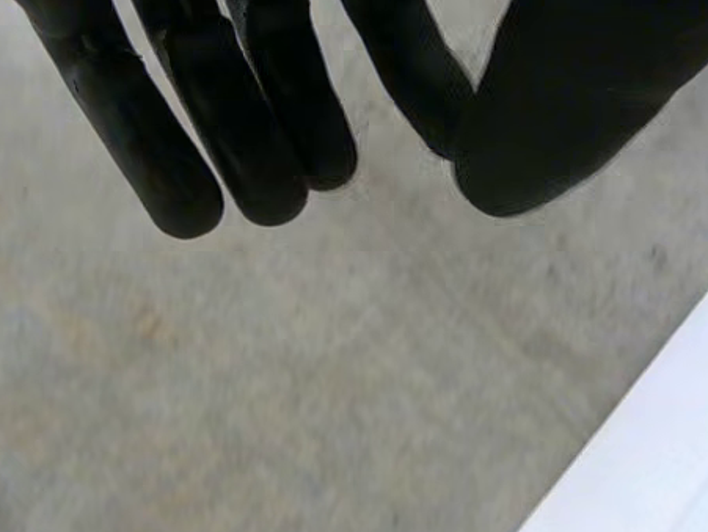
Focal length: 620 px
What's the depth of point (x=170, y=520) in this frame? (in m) ~0.578 m
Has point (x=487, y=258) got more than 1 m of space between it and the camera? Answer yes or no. no
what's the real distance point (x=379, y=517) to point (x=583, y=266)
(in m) ~0.350 m
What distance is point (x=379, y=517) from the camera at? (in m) ~0.618 m
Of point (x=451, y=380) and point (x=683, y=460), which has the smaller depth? point (x=683, y=460)
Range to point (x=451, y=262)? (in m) ~0.667 m
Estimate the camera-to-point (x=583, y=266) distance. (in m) ~0.700 m
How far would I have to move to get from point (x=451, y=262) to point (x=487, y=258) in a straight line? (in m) ~0.043 m
